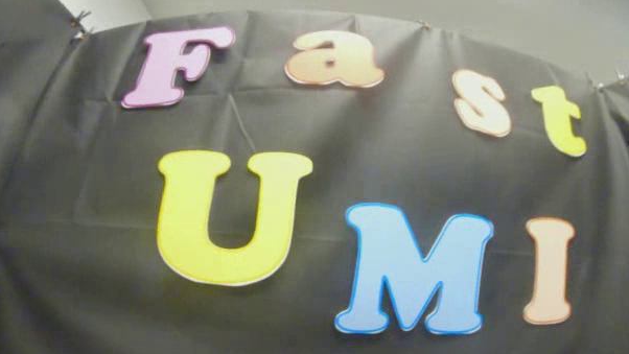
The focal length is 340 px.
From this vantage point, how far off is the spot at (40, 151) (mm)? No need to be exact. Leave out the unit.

728

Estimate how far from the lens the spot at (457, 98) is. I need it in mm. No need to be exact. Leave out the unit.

848

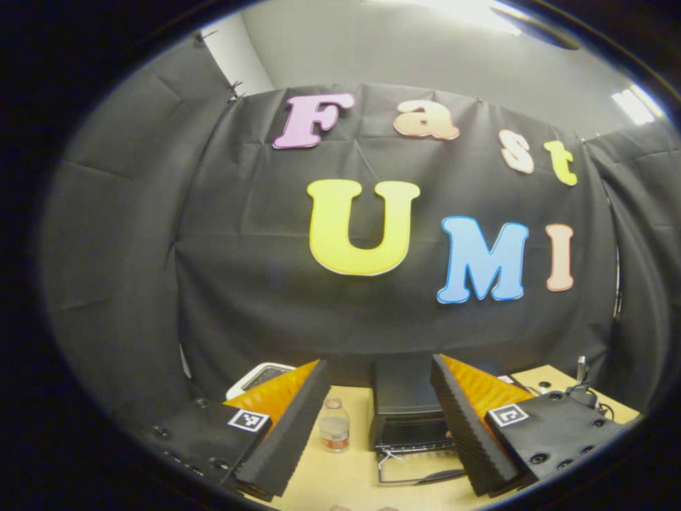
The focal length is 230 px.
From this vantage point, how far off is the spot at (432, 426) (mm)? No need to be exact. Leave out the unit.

356

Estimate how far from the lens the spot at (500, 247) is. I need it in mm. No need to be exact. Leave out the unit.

636

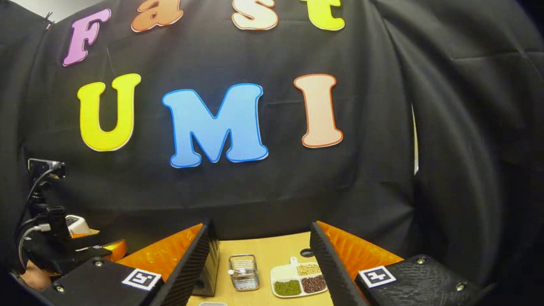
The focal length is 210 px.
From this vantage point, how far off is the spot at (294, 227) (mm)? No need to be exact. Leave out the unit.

733

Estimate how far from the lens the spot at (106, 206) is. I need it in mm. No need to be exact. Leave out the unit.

603

